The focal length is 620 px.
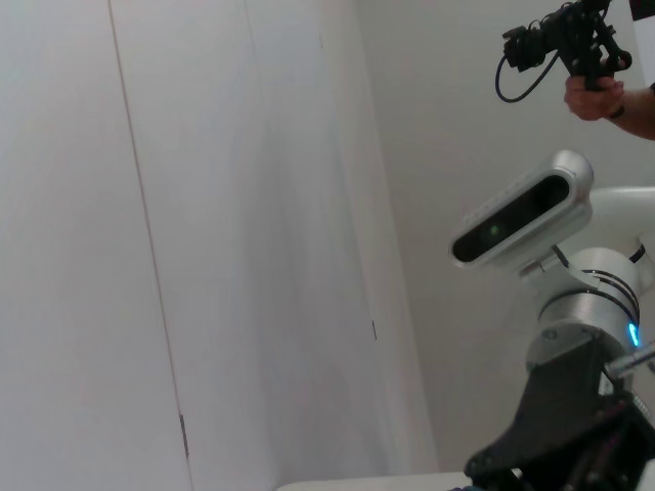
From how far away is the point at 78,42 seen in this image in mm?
612

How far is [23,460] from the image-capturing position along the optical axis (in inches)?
18.48

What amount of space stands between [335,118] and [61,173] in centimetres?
87.9

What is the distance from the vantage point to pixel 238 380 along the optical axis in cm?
78.3

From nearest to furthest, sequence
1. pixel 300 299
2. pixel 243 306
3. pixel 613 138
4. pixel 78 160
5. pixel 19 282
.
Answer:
pixel 19 282
pixel 78 160
pixel 243 306
pixel 300 299
pixel 613 138

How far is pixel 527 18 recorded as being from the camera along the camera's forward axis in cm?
160.5

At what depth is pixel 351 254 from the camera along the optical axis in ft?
4.304

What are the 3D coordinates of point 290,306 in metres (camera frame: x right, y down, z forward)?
(-0.048, 0.090, 0.963)

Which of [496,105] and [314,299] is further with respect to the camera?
[496,105]

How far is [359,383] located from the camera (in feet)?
3.967

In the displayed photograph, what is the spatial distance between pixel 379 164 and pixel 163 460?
3.901ft

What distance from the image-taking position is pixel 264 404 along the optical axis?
2.741 feet

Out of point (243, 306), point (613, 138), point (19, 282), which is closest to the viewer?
point (19, 282)

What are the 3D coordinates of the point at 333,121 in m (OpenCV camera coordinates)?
(0.027, -0.276, 1.350)

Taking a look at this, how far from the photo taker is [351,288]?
1.269m

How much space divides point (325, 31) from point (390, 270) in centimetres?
60.4

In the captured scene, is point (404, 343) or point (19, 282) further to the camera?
point (404, 343)

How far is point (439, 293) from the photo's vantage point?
1.704 metres

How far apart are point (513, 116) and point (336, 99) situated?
1.690ft

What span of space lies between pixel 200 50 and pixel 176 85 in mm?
99

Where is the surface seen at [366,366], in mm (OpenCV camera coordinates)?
(94, 243, 1276)

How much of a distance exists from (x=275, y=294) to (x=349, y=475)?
379 millimetres

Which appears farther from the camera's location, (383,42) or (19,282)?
(383,42)
